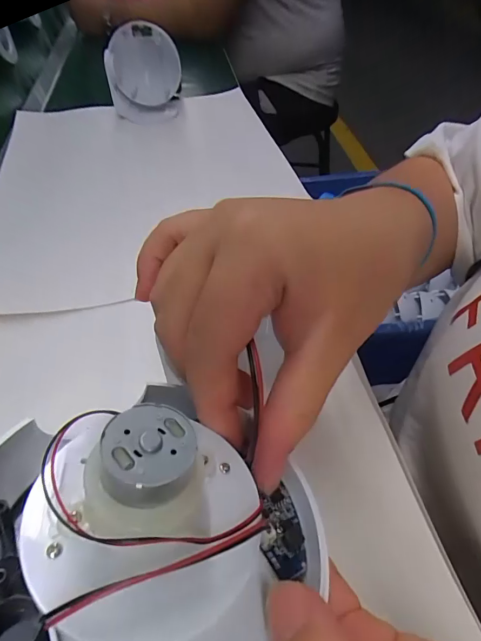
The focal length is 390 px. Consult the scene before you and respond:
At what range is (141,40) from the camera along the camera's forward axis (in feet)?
1.958

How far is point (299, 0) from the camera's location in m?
0.877

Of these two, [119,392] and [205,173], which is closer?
[119,392]

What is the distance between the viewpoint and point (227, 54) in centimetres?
90.3

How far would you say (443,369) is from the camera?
0.233 m

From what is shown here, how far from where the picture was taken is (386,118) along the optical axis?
1.200 m

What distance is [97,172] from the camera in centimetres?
70.3

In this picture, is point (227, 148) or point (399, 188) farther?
point (227, 148)

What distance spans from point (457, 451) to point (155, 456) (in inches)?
7.80

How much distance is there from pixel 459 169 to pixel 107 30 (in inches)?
41.12

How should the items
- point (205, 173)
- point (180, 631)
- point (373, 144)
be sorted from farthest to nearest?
point (373, 144), point (205, 173), point (180, 631)

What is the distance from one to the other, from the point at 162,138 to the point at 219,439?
623 mm

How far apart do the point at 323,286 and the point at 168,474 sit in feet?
0.245

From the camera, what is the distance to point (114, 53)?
58.9 cm

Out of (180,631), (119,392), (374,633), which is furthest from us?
(119,392)

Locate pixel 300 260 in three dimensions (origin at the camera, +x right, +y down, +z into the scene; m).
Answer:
(0.019, -0.019, 0.124)

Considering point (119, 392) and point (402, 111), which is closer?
point (119, 392)

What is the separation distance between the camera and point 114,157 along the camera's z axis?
67.7cm

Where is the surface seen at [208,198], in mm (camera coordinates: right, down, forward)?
(-60, -234, 749)

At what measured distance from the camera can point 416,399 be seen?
28.0cm

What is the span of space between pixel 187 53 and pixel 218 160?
446 mm

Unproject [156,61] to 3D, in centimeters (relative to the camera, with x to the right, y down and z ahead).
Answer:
(-13.7, -42.3, 64.2)

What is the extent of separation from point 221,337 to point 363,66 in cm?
101.1
